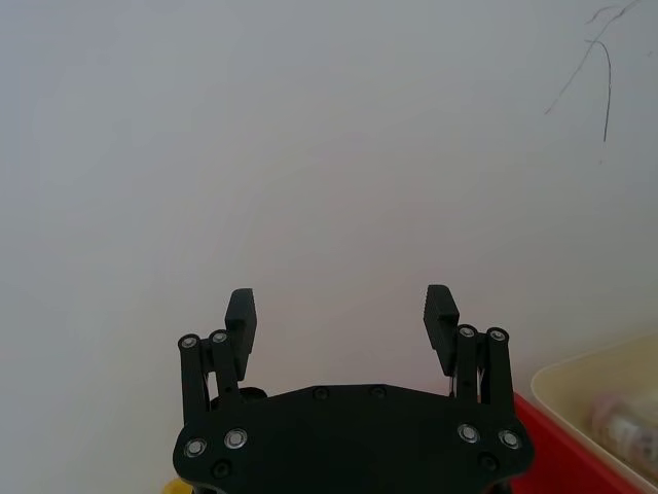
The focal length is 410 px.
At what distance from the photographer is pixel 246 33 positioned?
328mm

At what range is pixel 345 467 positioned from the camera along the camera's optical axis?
97mm

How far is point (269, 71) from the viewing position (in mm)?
338

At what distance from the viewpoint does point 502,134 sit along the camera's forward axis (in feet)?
1.282

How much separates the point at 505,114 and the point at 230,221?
0.279 m

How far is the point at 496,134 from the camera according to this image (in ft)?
1.279

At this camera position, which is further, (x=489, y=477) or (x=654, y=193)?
(x=654, y=193)

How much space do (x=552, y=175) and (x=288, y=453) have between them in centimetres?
41.4

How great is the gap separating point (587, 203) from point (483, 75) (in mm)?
183

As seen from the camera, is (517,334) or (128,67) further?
(517,334)

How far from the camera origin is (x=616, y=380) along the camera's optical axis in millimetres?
457

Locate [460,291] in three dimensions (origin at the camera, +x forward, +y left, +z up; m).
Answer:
(0.429, -0.140, -0.046)

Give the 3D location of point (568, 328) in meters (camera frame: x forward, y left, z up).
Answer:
(0.471, -0.282, -0.094)

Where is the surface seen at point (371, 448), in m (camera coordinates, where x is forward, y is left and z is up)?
(0.102, -0.011, -0.050)

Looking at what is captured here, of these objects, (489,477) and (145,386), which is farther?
(145,386)

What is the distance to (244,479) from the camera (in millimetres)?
95

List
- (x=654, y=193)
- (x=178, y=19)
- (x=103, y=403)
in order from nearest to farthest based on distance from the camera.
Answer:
(x=178, y=19)
(x=103, y=403)
(x=654, y=193)

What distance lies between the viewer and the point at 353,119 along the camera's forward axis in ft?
1.184

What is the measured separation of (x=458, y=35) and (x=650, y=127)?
0.782ft

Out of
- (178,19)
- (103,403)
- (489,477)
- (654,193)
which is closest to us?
(489,477)

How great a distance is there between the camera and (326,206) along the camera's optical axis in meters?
0.376

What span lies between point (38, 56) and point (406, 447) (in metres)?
0.372

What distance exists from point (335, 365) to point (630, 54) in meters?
0.426
